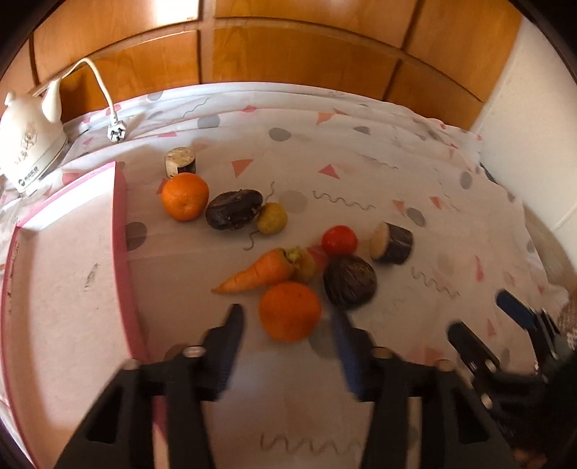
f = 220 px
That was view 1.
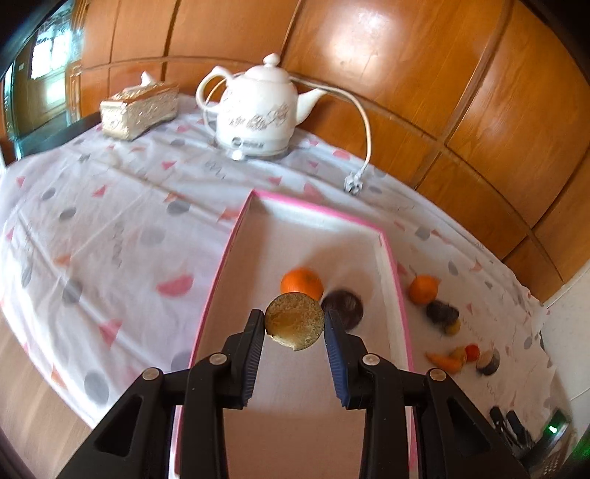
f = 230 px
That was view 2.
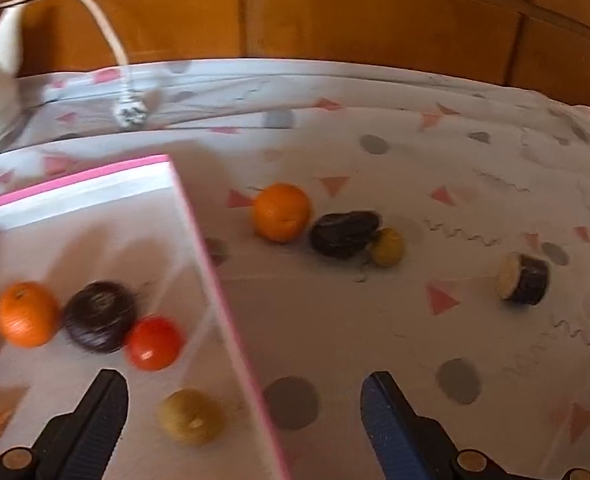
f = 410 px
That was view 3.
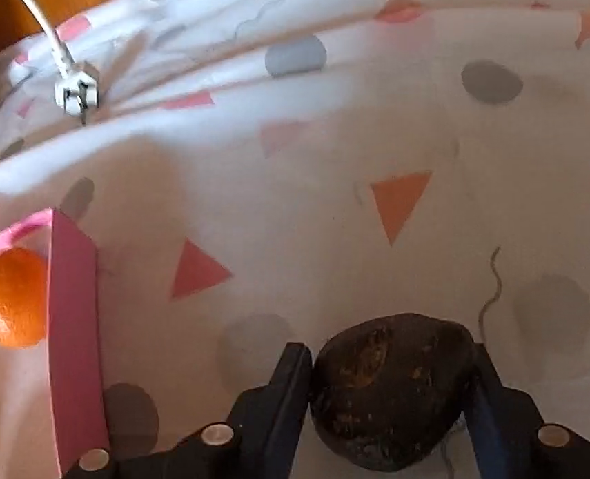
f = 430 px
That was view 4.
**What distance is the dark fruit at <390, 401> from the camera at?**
The camera is 9.4 cm from the dark fruit at <390, 401>.

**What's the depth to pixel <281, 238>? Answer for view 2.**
Maybe 27.0 cm.

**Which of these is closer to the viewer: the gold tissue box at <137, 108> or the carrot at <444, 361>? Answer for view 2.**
The carrot, I think.

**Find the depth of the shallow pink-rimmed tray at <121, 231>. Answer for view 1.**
It's 14.8 cm away.

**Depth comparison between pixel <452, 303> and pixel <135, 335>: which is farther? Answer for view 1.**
Pixel <452, 303>, by depth.

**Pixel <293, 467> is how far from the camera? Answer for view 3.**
I'd say 17.9 cm.

